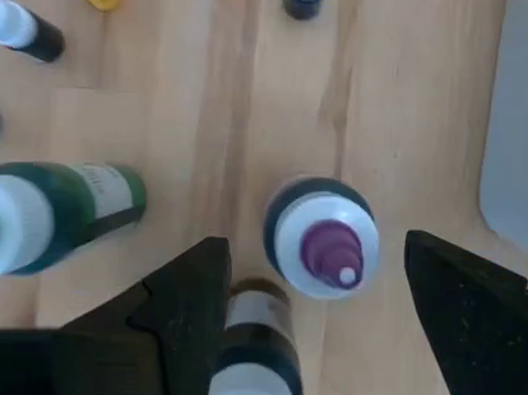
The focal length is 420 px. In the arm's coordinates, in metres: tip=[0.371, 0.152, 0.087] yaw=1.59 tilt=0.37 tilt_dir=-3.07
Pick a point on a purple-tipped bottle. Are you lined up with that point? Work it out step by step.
Purple-tipped bottle: at (319, 237)
Spot straight below the gripper: (320, 245)
Error right in the picture ≈ -0.001 m
Error up in the picture ≈ 0.004 m
Picture right, in the arm's axes = (cos(yaw), sin(yaw)) = (cos(1.59), sin(1.59)) = (-0.019, 1.000)
Picture up, in the arm's axes = (-sin(yaw), cos(yaw)) = (-1.000, -0.019)
Move = error right × picture right + error up × picture up = -0.001 × (-0.019, 1.000) + 0.004 × (-1.000, -0.019) = (-0.004, -0.001) m
New position = tip + move = (0.371, 0.152) + (-0.004, -0.001) = (0.367, 0.151) m
Distance to move = √((-0.004)² + (-0.001)²) = 0.004 m
Lined up (within 0.02 m)? 0.004 < 0.02, so yes
